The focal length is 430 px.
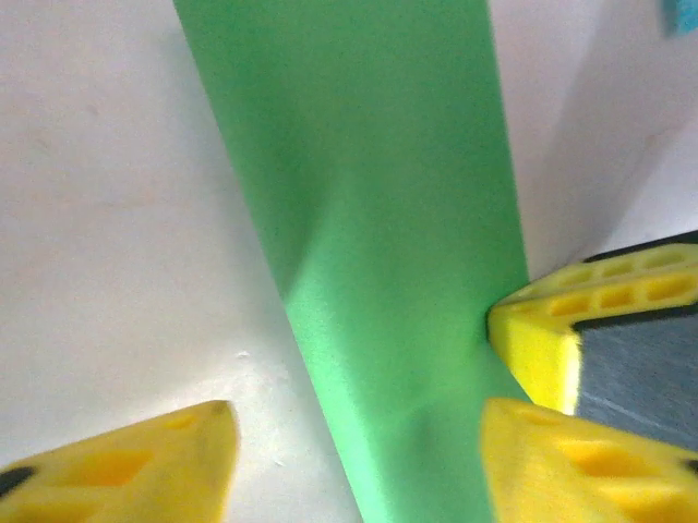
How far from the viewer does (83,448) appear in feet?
0.230

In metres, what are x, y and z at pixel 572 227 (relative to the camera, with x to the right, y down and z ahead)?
(0.082, -0.012, 0.157)

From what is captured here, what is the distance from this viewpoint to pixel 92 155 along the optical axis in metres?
0.089

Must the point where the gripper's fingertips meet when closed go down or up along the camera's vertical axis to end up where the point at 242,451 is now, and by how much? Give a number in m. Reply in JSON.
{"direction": "down", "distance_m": 0.018}

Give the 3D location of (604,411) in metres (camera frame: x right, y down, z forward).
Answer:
(0.068, 0.040, 0.112)

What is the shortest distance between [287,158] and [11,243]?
0.200 ft

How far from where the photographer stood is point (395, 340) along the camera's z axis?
132 mm

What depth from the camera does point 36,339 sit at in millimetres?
91

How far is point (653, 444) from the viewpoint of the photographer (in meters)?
0.069

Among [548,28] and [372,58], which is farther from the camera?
[548,28]

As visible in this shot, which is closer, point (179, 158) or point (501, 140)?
point (179, 158)

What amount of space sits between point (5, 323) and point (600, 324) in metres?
0.136

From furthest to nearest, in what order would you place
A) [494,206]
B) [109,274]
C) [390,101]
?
[494,206] → [390,101] → [109,274]

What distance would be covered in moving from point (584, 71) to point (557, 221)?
51 mm

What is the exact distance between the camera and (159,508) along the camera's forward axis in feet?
0.201

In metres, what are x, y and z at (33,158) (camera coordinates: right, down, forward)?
(-0.063, -0.020, 0.085)

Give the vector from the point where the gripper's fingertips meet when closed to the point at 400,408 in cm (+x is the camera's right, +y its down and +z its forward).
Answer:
(1.5, 1.3, 4.5)

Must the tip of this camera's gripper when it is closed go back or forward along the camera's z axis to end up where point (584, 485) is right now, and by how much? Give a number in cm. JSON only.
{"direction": "back", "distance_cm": 3.5}

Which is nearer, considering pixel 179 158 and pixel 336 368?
pixel 179 158

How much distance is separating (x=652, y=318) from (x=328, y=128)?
9.0cm

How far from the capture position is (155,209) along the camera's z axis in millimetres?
96

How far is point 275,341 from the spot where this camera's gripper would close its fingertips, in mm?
34

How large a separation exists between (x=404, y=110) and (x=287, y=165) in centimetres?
3.7

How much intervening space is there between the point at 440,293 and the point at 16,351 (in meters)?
0.110

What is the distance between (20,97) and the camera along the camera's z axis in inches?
3.22

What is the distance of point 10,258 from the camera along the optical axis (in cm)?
8.7

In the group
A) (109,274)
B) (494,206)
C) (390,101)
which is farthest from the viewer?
(494,206)
